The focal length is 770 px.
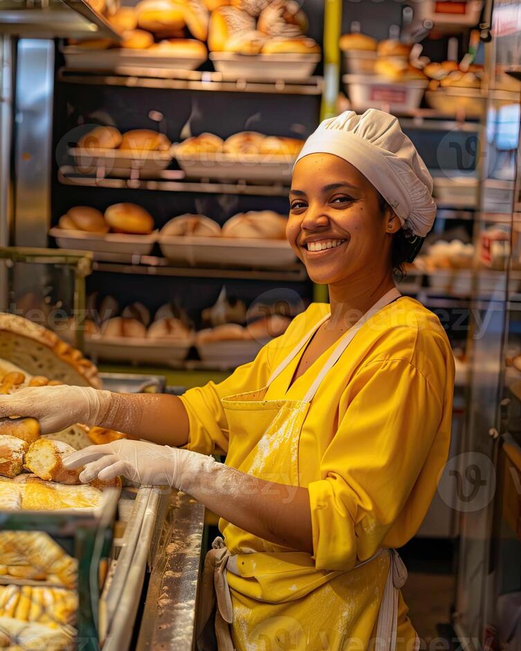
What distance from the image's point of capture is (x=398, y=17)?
3802 mm

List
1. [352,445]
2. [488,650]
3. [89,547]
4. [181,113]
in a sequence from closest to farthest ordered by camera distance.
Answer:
1. [89,547]
2. [352,445]
3. [488,650]
4. [181,113]

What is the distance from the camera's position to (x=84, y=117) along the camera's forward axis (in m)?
3.71

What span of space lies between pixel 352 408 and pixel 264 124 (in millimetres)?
2795

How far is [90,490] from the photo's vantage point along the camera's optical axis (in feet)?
4.18

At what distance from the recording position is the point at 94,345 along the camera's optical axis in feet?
11.9

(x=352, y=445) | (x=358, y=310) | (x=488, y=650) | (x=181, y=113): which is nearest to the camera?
(x=352, y=445)

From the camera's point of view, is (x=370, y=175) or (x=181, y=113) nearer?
(x=370, y=175)

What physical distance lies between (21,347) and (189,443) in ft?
1.64

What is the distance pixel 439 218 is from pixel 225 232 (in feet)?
3.61

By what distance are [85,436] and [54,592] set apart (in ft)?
2.50

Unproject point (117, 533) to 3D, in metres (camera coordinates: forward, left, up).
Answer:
(1.14, 0.21, -0.31)

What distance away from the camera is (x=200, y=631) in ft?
4.64

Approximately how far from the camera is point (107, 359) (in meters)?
3.68

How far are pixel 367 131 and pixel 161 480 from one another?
736 mm

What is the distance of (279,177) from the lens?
3.51 m

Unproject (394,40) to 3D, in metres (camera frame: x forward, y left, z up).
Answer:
(3.72, -0.64, 1.37)

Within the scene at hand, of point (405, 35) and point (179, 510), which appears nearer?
point (179, 510)

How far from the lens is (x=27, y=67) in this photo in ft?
11.1

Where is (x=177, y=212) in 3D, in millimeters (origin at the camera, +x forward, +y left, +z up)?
(3861, 414, 566)

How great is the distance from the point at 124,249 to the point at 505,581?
2.15 m

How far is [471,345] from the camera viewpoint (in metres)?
3.03

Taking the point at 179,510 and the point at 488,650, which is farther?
the point at 488,650
